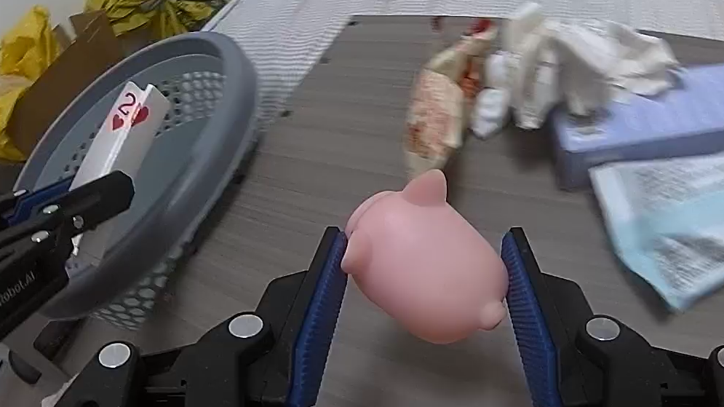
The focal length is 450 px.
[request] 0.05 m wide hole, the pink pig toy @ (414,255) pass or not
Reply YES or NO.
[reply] YES.
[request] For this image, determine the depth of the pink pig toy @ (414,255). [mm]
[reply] ~103 mm.
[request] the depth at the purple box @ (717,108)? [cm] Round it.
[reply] ~18 cm.
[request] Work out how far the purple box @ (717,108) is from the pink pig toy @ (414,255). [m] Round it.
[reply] ~0.17 m.
